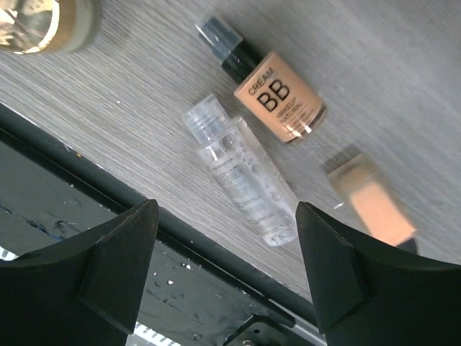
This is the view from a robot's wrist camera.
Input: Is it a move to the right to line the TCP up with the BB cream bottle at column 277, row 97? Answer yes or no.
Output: Yes
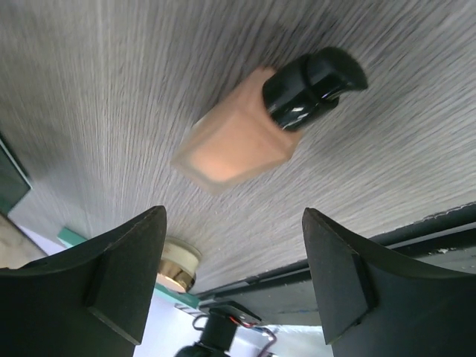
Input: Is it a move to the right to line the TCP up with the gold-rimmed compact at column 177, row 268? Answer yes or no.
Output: No
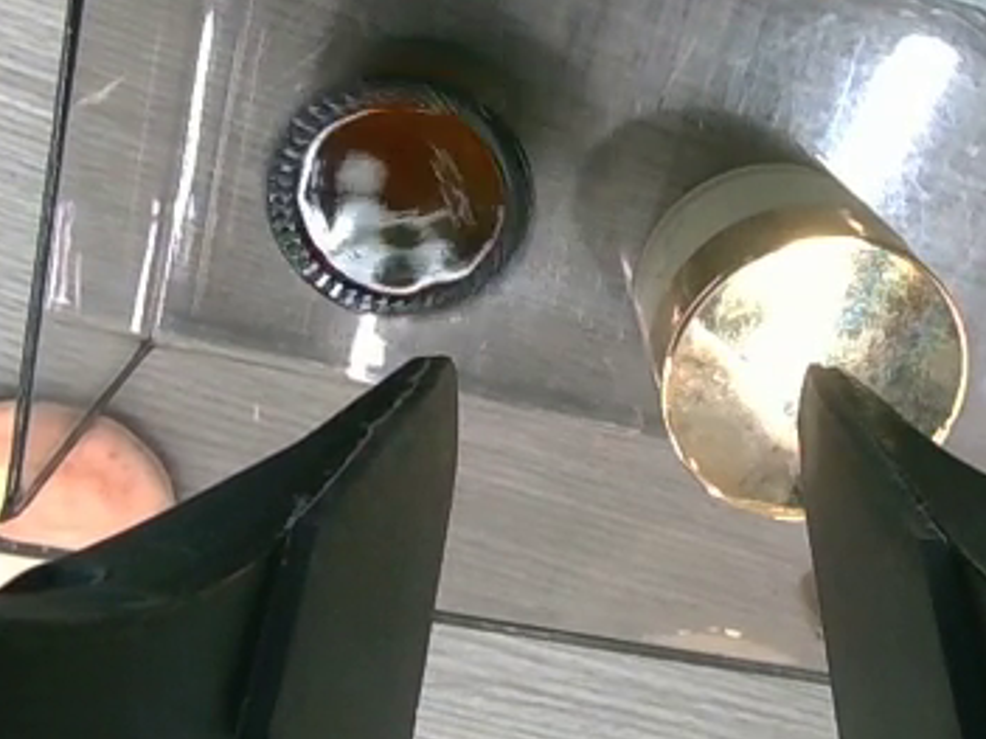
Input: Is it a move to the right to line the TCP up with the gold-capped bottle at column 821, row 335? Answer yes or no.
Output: Yes
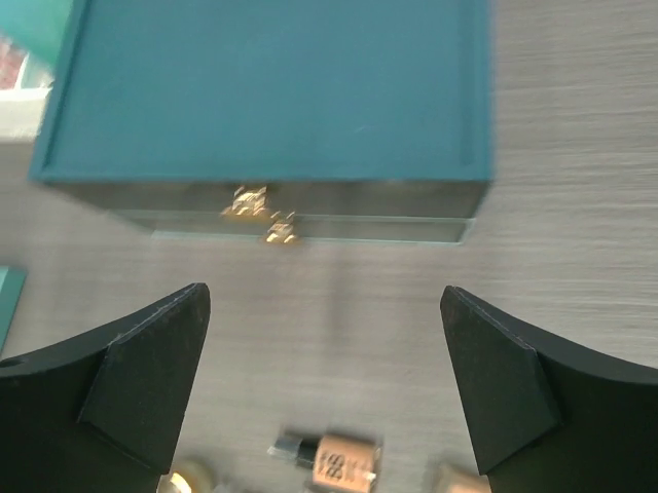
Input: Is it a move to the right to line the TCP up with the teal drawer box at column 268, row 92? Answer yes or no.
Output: No
